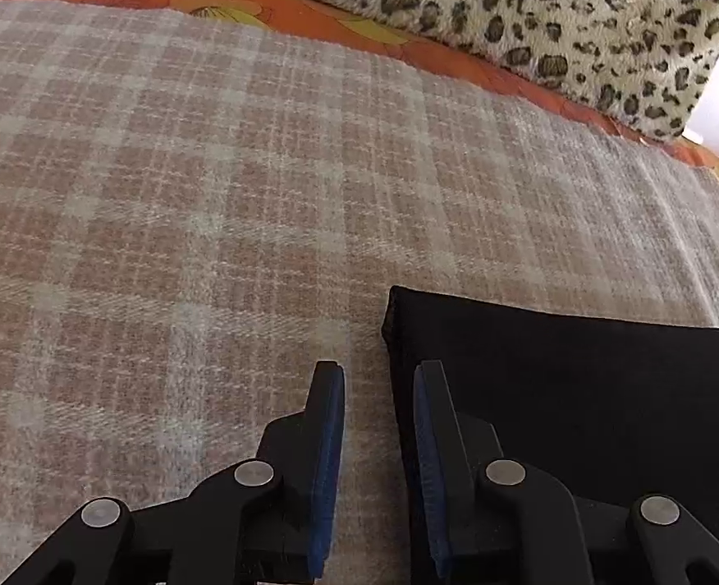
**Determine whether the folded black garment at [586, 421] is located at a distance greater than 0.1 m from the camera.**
yes

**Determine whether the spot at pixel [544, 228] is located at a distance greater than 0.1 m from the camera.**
yes

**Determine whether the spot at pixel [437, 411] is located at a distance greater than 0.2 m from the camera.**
no

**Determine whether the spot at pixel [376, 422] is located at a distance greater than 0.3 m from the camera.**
no

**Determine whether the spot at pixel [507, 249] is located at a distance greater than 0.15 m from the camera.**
yes

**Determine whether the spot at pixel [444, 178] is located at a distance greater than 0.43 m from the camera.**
no

